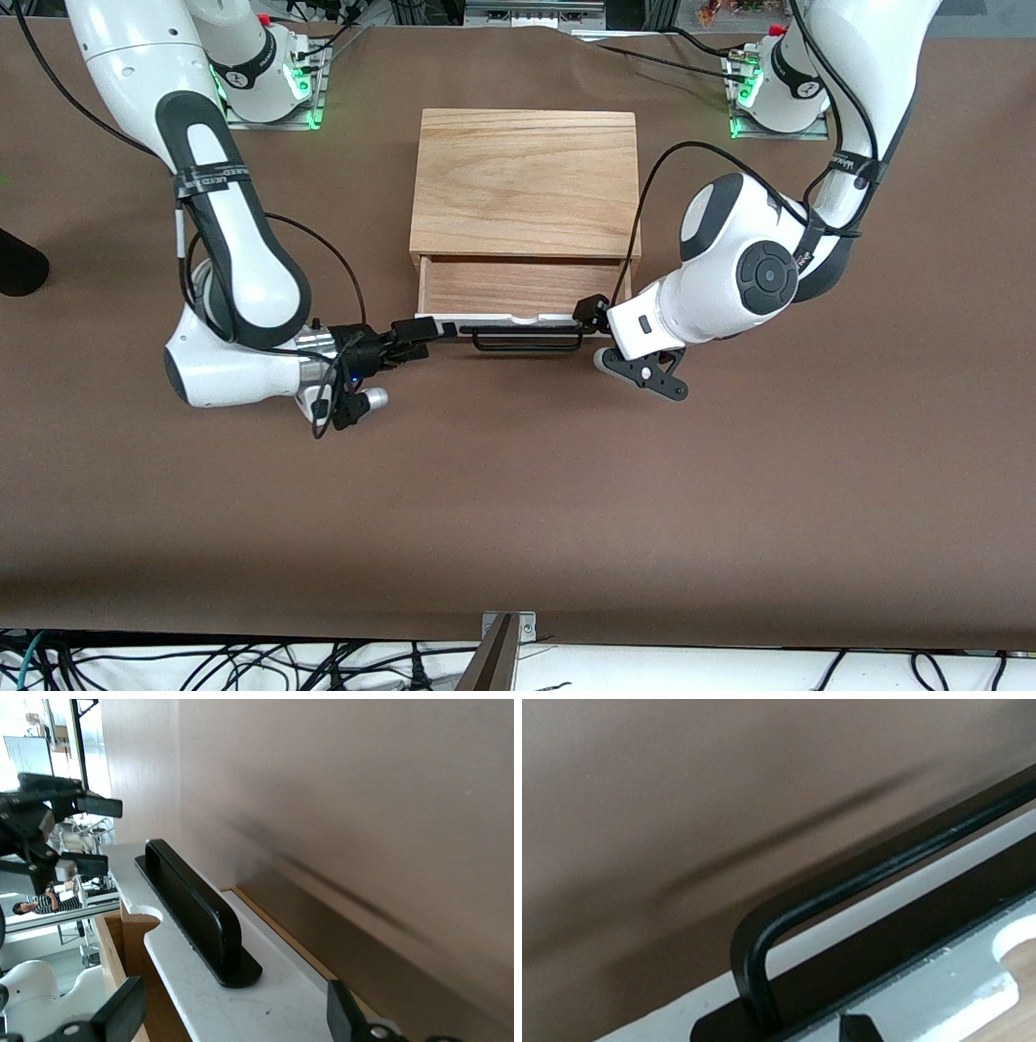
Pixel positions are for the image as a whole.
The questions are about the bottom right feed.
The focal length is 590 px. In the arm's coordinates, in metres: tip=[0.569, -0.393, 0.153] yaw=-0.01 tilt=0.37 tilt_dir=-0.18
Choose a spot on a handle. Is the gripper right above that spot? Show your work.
Handle: pixel (916, 844)
Going straight down, the gripper lands at: (576, 882)
Gap right in the image ≈ 0.094 m
Gap up in the image ≈ 0.041 m
Image right, in the arm's axes = (cos(yaw), sin(yaw)) = (cos(-0.01), sin(-0.01)) = (1.000, -0.010)
Image up, in the arm's axes = (-sin(yaw), cos(yaw)) = (0.010, 1.000)
Move = gap right × image right + gap up × image up = 0.094 × (1.000, -0.010) + 0.041 × (0.010, 1.000) = (0.094, 0.040) m
Target = tip + move = (0.569, -0.393) + (0.094, 0.040) = (0.663, -0.353) m
Distance to move = √(0.094² + 0.040²) = 0.102 m
Lined up (within 0.02 m)? 0.102 ≥ 0.02, so no
